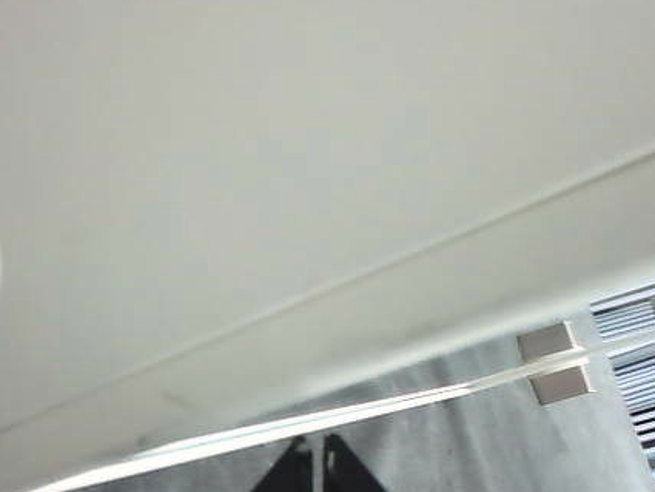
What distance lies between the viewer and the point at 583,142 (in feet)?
0.297

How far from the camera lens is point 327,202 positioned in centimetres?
10.6

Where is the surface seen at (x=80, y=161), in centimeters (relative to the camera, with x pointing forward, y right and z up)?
(13.1, -4.6, 1.6)

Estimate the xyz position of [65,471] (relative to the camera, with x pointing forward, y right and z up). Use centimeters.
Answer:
(12.6, -4.8, -4.1)

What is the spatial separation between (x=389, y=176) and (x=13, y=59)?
0.289 ft

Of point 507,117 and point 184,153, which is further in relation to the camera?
point 184,153

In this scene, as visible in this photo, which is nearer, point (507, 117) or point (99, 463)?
point (507, 117)

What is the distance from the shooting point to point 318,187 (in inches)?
4.20

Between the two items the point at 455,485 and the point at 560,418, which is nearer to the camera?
the point at 455,485

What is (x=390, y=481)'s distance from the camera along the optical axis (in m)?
0.355

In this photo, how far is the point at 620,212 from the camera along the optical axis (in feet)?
0.287

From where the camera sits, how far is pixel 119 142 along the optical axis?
127 mm

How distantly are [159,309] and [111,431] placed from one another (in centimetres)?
2.4

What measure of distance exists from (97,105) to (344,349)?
0.067 metres

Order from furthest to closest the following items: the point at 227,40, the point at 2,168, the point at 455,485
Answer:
1. the point at 455,485
2. the point at 2,168
3. the point at 227,40

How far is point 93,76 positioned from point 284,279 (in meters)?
0.057

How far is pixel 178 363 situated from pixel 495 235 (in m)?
0.056

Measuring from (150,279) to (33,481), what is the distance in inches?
1.85

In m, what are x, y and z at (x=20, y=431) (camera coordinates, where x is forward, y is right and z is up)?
(0.132, -0.059, -0.035)

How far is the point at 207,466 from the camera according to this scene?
0.253 metres

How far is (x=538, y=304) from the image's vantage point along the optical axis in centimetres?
9.1

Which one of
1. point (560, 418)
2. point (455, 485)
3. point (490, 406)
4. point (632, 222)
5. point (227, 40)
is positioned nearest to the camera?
point (632, 222)

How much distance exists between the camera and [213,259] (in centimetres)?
11.4
